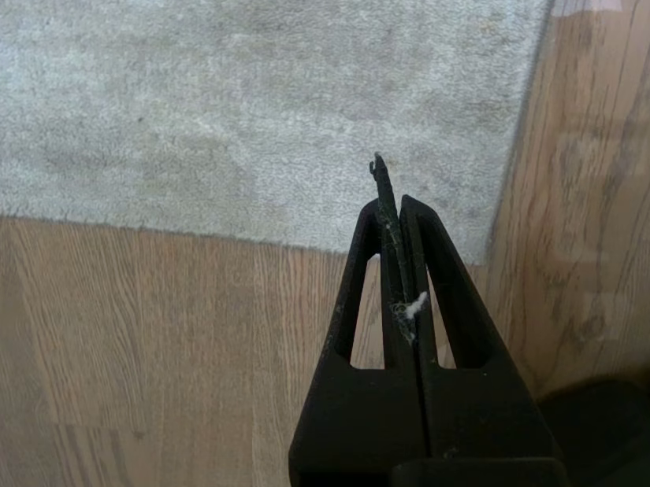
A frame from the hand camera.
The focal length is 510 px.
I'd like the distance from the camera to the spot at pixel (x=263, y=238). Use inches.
about 19.6 in
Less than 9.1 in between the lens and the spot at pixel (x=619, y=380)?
nope
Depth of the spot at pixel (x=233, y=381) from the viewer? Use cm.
about 59.1 cm
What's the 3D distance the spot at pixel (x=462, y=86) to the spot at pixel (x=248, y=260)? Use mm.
about 262 mm
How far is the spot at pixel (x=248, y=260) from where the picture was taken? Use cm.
about 52.1 cm
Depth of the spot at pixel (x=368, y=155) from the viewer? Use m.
about 0.454 m
